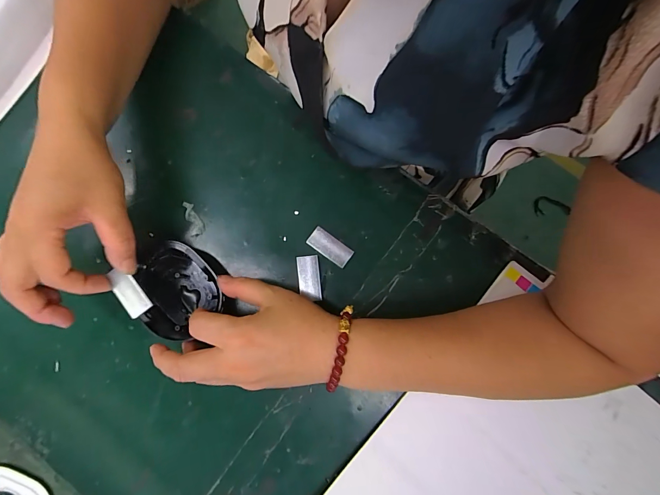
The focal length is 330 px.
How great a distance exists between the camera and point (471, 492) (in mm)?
280

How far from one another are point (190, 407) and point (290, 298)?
5.62 inches

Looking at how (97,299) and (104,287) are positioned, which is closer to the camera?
(104,287)

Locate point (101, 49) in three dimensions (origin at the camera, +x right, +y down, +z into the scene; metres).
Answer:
(-0.183, -0.158, 0.262)

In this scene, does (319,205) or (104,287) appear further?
(319,205)

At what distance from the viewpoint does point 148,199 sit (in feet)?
1.056

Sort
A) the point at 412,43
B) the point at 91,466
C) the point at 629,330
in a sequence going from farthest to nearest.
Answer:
1. the point at 91,466
2. the point at 629,330
3. the point at 412,43

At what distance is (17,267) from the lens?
228mm

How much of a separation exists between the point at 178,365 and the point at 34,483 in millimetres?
202

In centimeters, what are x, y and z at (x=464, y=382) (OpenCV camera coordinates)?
(9.9, 9.9, 24.1)

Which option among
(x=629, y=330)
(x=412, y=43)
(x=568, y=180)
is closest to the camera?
(x=412, y=43)

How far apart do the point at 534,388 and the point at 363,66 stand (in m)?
0.247

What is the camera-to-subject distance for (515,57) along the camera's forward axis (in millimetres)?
132

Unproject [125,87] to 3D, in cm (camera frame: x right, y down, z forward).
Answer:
(-18.1, -14.1, 29.1)

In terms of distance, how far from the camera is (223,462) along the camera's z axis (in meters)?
0.288

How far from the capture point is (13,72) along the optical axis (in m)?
0.332

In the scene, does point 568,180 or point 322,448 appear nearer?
point 322,448

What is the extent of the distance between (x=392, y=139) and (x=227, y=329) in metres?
0.175

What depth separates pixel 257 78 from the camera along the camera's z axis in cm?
33.6

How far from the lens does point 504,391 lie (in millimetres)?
244

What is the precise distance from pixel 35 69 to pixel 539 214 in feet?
4.145

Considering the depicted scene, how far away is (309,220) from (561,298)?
212mm

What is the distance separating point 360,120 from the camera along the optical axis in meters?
0.215
